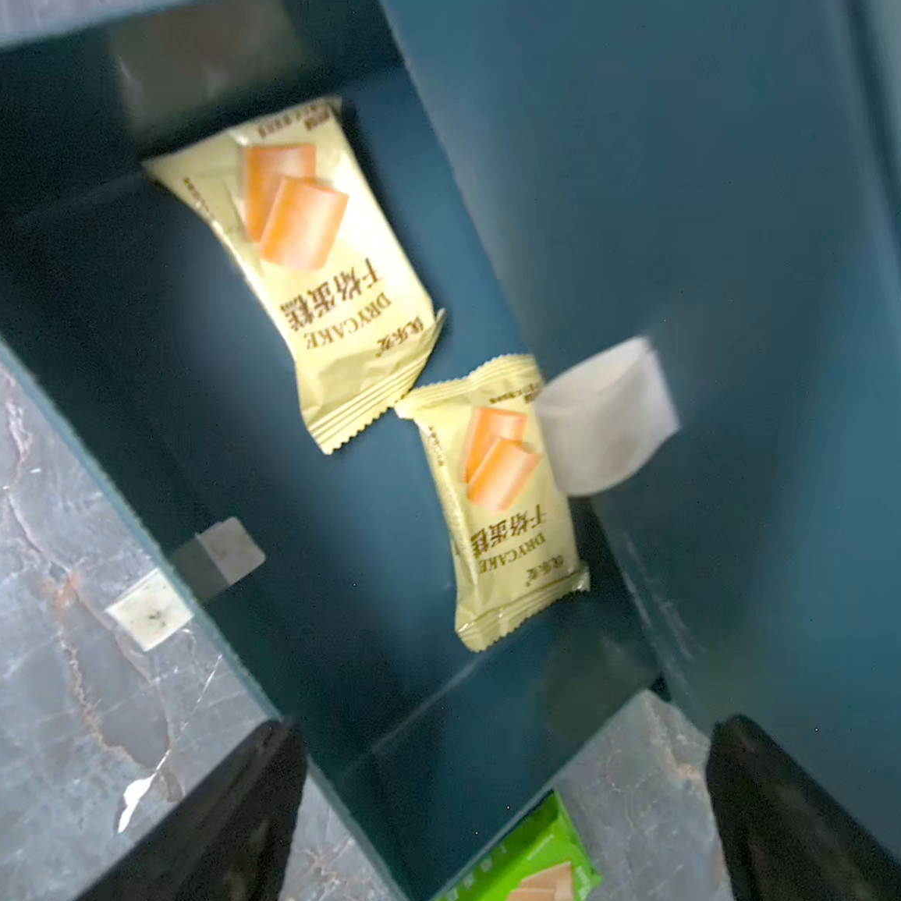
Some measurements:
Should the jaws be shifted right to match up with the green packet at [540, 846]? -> yes
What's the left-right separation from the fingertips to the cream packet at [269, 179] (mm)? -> 68 millimetres left.
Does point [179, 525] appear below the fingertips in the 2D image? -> No.
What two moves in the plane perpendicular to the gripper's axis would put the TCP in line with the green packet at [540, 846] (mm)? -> Move 12 millimetres right and 134 millimetres down.
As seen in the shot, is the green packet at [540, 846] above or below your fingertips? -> In the shot, the green packet at [540, 846] is below the fingertips.
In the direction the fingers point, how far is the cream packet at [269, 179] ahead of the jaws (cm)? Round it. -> Still 10 centimetres.
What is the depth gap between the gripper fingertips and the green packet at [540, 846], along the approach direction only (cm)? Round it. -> About 6 centimetres along the axis.
